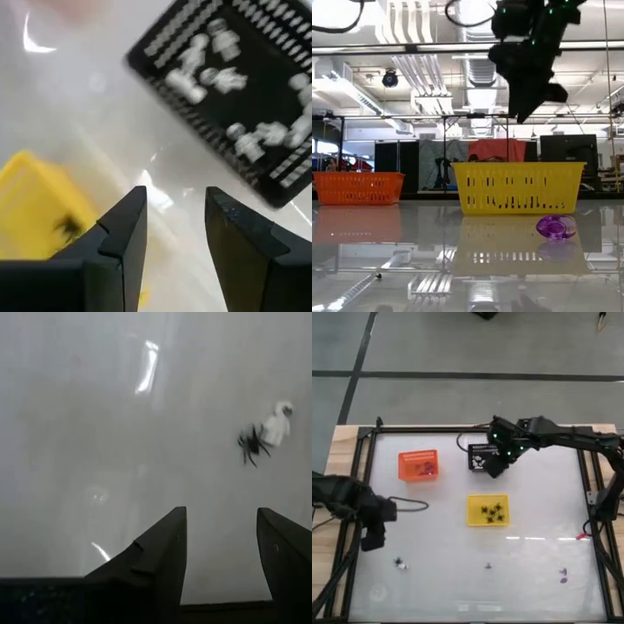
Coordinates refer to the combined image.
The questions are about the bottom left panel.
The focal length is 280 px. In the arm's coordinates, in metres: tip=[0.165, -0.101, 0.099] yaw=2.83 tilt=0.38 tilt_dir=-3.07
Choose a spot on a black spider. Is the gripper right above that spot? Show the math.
Black spider: at (249, 445)
Where the gripper would land: (161, 469)
Offset right in the picture ≈ 0.073 m
Offset up in the picture ≈ 0.015 m
Picture right, in the arm's axes = (cos(yaw), sin(yaw)) = (cos(2.83), sin(2.83)) = (-0.952, 0.307)
Picture up, in the arm's axes = (-sin(yaw), cos(yaw)) = (-0.307, -0.952)
Move = offset right * picture right + offset up * picture up = 0.073 * (-0.952, 0.307) + 0.015 * (-0.307, -0.952) = (-0.074, 0.008) m
Target = tip + move = (0.165, -0.101) + (-0.074, 0.008) = (0.091, -0.093) m
Distance to move = sqrt((-0.074)^2 + 0.008^2) = 0.074 m
Lined up (within 0.02 m)? 0.074 >= 0.02, so no
